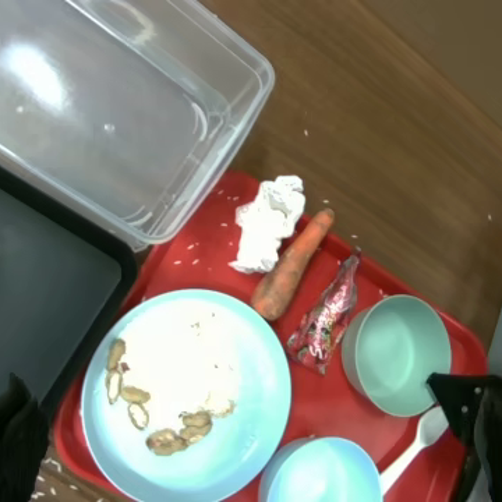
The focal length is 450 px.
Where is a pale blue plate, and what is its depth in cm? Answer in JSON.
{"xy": [202, 473], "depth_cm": 40.0}
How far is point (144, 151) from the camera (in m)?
0.428
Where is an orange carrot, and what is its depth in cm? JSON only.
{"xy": [275, 292], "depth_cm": 42.1}
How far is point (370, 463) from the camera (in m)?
0.421
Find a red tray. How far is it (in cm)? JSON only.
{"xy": [333, 412], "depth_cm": 46.2}
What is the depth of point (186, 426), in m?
0.400
